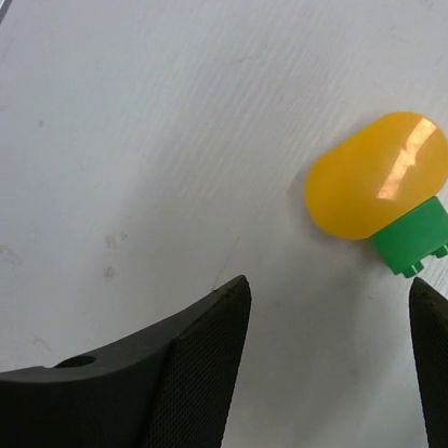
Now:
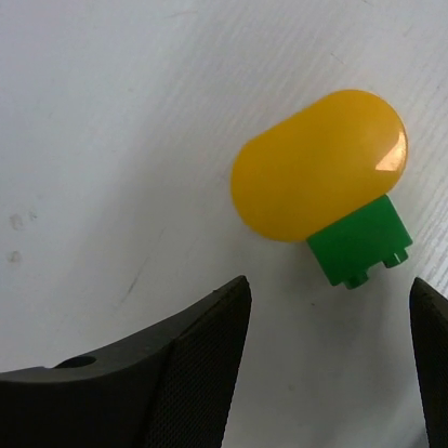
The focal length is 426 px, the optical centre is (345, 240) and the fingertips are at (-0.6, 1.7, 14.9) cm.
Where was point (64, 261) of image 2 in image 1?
[151, 272]
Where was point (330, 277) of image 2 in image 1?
[392, 268]
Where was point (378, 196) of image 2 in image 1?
[428, 197]
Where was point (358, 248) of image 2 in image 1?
[414, 242]
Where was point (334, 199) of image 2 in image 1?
[393, 202]
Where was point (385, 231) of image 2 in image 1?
[436, 226]
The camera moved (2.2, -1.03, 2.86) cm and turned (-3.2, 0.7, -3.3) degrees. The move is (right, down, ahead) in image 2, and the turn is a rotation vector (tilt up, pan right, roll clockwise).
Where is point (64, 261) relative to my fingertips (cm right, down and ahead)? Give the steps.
In image 1: (151, 272)
Lens distortion: small
With the camera's turn undone = (151, 272) rotated by (3.2, -0.7, 3.3) degrees = (144, 237)
Parallax in x = 144 - 64 = 80 px
Pixels from centre = 144 - 345 = -201 px
Depth = (focal length * move right - pixels from centre * move ahead) / parallax = (426 * 2.2 - (-201) * 2.86) / 80 = (937.2 - (-574.86)) / 80 = 1512.06 / 80 = 18.9 cm
Right of the camera: about -12.7 cm
Down from the camera: about 1.0 cm
From the fingertips = (right, down, depth) - fingertips = (-12.7, 1.0, 18.9) - (-0.6, 1.7, 14.9) = (-12.1, -0.7, 4.0) cm
Would closing now pinch that exact spot? no
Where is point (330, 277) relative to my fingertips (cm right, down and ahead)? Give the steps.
In image 1: (392, 268)
Lens distortion: small
With the camera's turn undone = (392, 268) rotated by (3.2, -0.7, 3.3) degrees = (386, 247)
Parallax in x = 386 - 330 = 56 px
Pixels from centre = 386 - 345 = 41 px
Depth = (focal length * move right - pixels from centre * move ahead) / parallax = (426 * 2.2 - 41 * 2.86) / 56 = (937.2 - 117.26) / 56 = 819.94 / 56 = 14.6 cm
Right of the camera = (x - centre x) * depth / focal length = (330 - 345) * 14.6 / 426 = -0.5 cm
Down from the camera = (y - centre y) * depth / focal length = (277 - 240) * 14.6 / 426 = 1.3 cm
From the fingertips = (right, down, depth) - fingertips = (-0.5, 1.3, 14.6) - (-0.6, 1.7, 14.9) = (0.1, -0.4, -0.3) cm
Would closing now pinch that exact spot? yes
